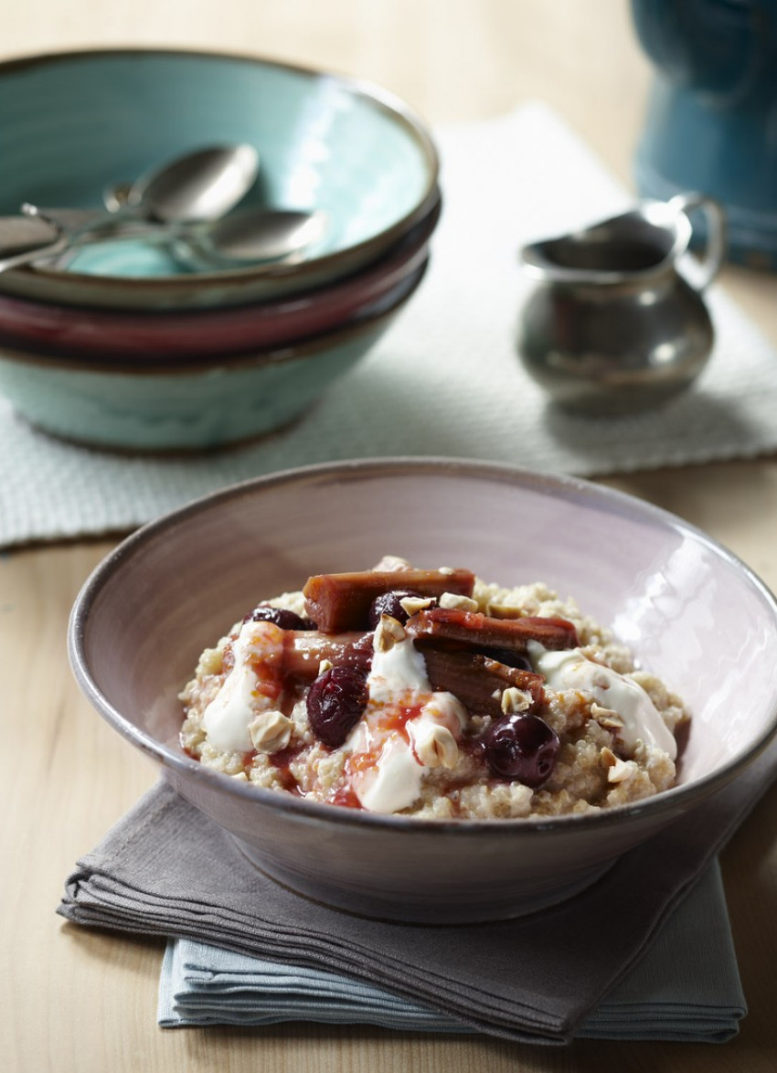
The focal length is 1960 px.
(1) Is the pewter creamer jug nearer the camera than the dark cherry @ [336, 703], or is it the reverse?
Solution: the dark cherry
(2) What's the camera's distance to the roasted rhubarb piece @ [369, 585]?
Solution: around 20.1 inches
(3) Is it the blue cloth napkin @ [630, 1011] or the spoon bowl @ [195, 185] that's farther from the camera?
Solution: the spoon bowl
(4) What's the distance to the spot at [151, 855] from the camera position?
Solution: around 20.1 inches
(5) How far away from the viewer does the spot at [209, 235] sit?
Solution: around 28.6 inches
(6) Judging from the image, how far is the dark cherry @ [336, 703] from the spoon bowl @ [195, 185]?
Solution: around 13.0 inches
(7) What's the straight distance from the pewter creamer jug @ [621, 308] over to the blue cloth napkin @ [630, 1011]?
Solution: around 11.8 inches
